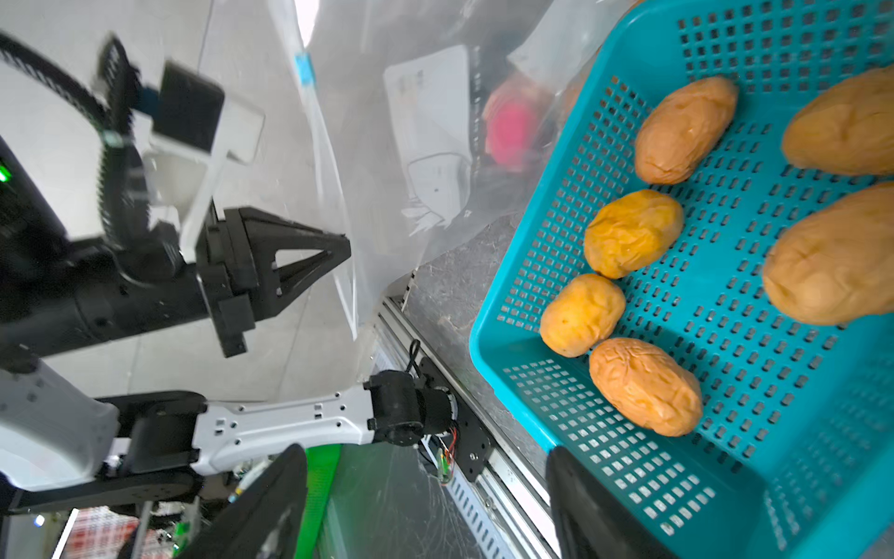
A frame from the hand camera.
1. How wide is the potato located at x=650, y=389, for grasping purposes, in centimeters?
6.0 cm
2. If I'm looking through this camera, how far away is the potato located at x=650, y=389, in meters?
0.253 m
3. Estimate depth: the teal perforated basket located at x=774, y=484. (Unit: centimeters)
21.9 cm
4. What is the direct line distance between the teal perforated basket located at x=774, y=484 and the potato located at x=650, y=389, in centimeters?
8.8 cm
